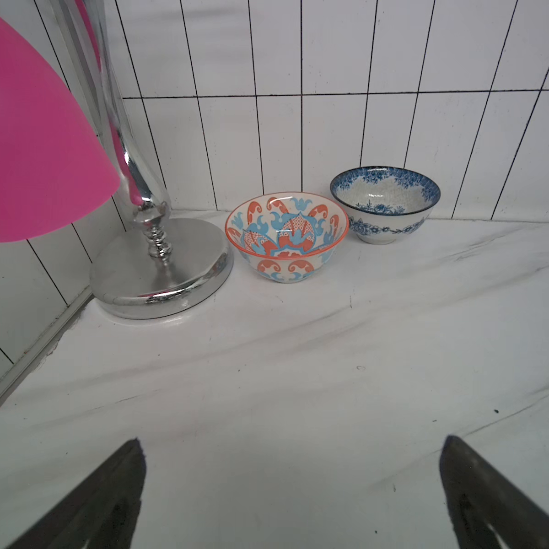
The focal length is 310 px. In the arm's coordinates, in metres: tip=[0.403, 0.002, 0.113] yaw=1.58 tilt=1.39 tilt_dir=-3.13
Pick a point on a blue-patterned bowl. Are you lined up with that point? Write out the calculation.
Blue-patterned bowl: at (387, 199)
Spot straight below the gripper: (285, 547)
Gap right in the picture ≈ 0.132 m
Gap up in the picture ≈ 0.311 m
Picture right, in the arm's axes = (cos(yaw), sin(yaw)) = (cos(1.58), sin(1.58)) = (-0.009, 1.000)
Picture up, in the arm's axes = (-sin(yaw), cos(yaw)) = (-1.000, -0.009)
Move = gap right × picture right + gap up × picture up = 0.132 × (-0.009, 1.000) + 0.311 × (-1.000, -0.009) = (-0.312, 0.129) m
Target = tip + move = (0.403, 0.002) + (-0.312, 0.129) = (0.091, 0.131) m
Distance to move = √((-0.312)² + 0.129²) = 0.338 m
Lined up (within 0.02 m)? 0.338 ≥ 0.02, so no
